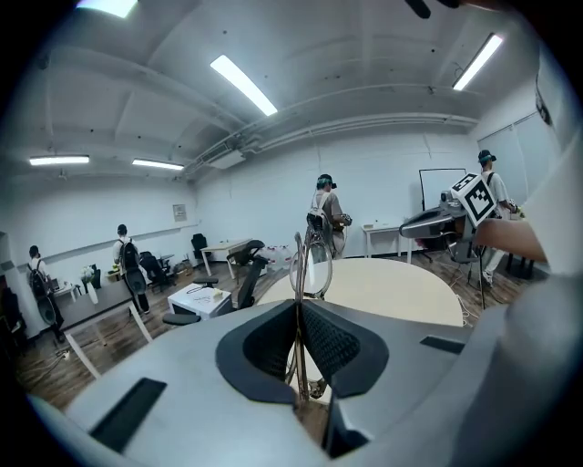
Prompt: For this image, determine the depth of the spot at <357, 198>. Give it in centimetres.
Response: Maybe 263.0 cm.

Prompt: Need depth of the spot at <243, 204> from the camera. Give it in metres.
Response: Roughly 3.569 m.

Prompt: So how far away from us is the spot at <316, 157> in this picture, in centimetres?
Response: The depth is 275.7 cm.

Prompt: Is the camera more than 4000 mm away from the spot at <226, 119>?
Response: No.

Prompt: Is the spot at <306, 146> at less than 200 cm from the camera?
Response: No.

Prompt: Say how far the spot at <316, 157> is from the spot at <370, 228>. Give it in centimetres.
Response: I'd say 186.2 cm.

